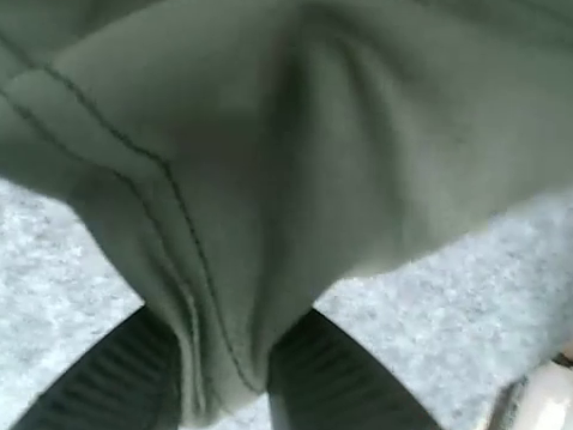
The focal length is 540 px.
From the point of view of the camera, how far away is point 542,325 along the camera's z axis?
0.196 m

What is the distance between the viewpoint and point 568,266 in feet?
0.609

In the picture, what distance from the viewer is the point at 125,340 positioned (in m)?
0.105

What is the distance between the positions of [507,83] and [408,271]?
0.062m

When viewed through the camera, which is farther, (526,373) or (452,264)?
(526,373)

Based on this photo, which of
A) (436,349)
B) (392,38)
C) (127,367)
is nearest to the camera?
(127,367)

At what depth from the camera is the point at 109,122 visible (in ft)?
0.378

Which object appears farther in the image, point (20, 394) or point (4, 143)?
point (20, 394)

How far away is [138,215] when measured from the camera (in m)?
0.123

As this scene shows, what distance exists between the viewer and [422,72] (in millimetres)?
130

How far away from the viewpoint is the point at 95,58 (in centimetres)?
10.8

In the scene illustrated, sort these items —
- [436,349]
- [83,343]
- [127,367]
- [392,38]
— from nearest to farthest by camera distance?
[127,367], [392,38], [83,343], [436,349]

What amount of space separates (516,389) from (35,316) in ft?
0.569

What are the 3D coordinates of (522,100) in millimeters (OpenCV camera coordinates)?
(59, -29, 140)

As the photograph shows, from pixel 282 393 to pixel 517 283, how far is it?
115 millimetres

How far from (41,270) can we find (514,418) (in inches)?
7.23

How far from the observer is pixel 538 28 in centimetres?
13.5

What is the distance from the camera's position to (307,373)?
101mm

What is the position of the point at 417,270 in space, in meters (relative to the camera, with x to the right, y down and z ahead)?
(0.040, 0.017, 0.170)

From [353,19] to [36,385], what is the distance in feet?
0.439

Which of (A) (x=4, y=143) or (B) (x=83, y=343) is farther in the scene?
(B) (x=83, y=343)

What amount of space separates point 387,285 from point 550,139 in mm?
61

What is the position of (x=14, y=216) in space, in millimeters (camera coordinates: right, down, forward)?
(-66, 0, 129)
